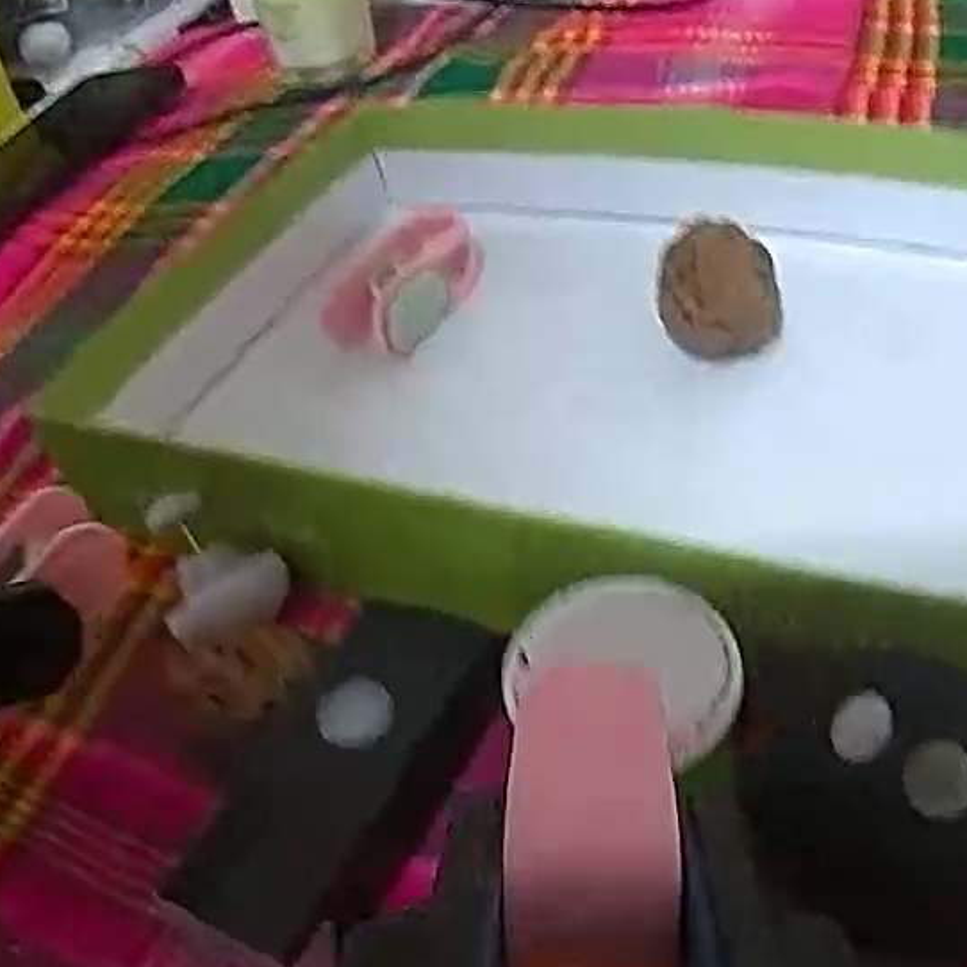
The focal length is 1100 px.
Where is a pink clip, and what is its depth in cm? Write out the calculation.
Pixel: (413, 275)
Endpoints: (342, 347), (464, 224)
Apparent span = √((464 − 342)² + (347 − 224)²) = 173 px
Actual span ≈ 4.5 cm
Distance = focal length × actual span / apparent span = 1100 × 4.5 / 173 = 28.6 cm
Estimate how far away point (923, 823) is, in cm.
14.5
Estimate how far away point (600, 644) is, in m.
0.159
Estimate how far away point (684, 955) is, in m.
0.102
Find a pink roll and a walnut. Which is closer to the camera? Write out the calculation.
Pink roll: at (591, 864), depth ≈ 10.6 cm
Walnut: at (721, 307), depth ≈ 23.2 cm
Compare the depths: 10.6 < 23.2
Answer: pink roll
